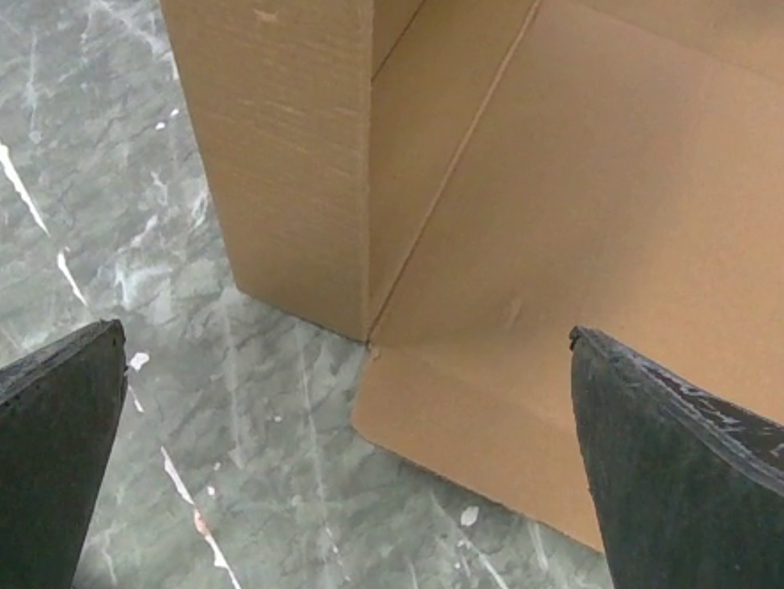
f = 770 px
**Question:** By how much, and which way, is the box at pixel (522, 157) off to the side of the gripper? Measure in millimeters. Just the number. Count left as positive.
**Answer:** -76

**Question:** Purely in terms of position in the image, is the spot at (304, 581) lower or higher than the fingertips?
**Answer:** lower

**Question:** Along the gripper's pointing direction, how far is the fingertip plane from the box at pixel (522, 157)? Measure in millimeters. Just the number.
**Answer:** 198

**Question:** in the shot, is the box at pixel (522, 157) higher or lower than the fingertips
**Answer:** higher

